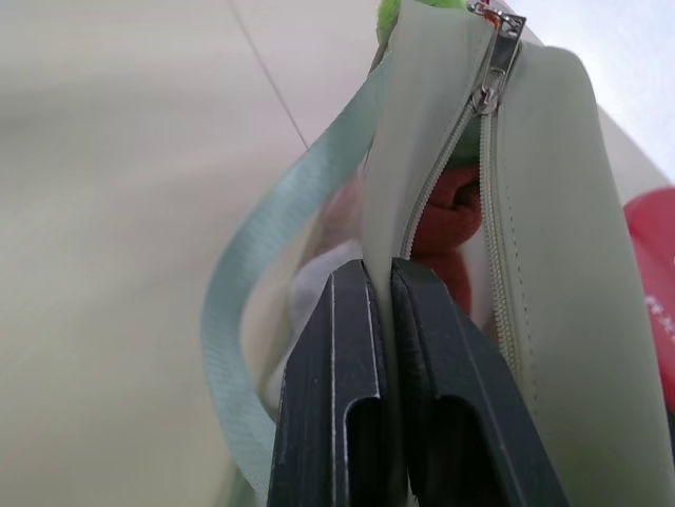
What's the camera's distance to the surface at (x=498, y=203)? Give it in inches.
Maybe 3.8 inches.
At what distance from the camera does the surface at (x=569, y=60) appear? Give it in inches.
Roughly 4.5 inches from the viewpoint.
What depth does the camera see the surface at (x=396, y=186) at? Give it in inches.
The surface at (x=396, y=186) sits about 3.5 inches away.
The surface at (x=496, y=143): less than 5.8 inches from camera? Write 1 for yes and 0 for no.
1
